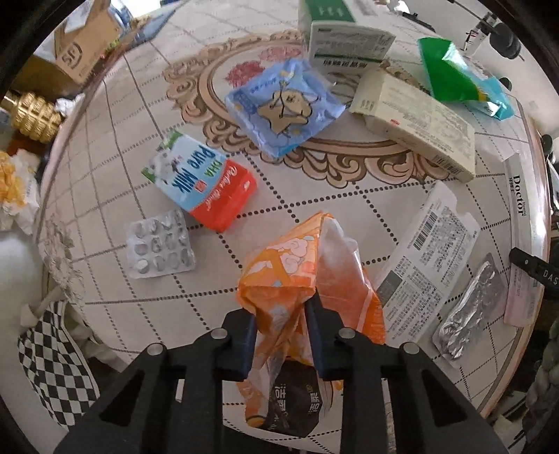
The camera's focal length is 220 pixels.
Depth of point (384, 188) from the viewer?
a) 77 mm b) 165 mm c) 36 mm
b
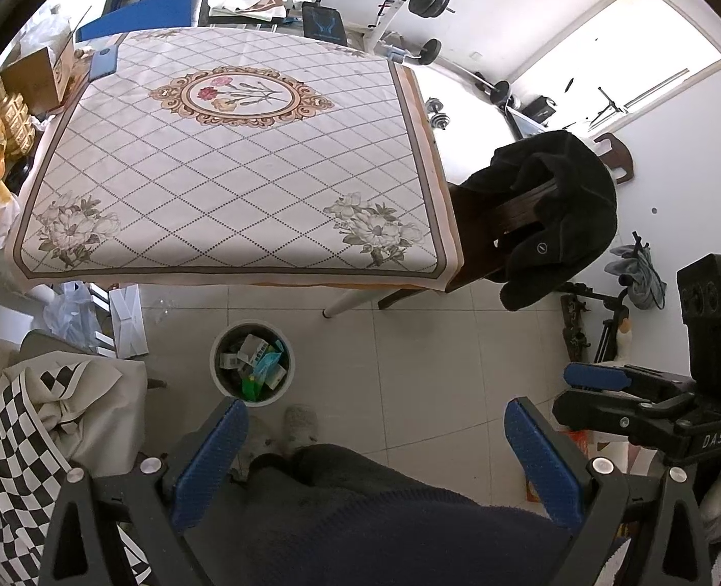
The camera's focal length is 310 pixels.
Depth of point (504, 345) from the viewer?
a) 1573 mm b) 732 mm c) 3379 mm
a
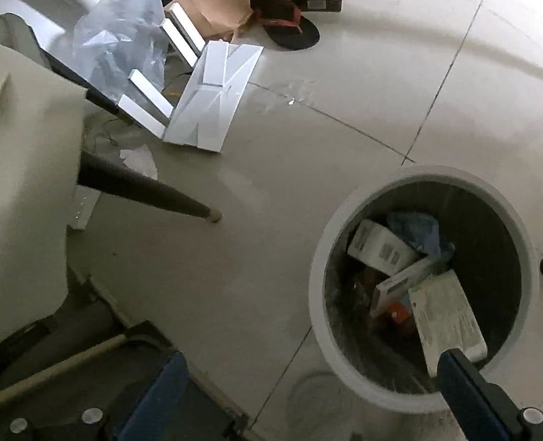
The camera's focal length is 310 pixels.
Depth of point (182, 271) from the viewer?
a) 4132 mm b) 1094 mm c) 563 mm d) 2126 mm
c
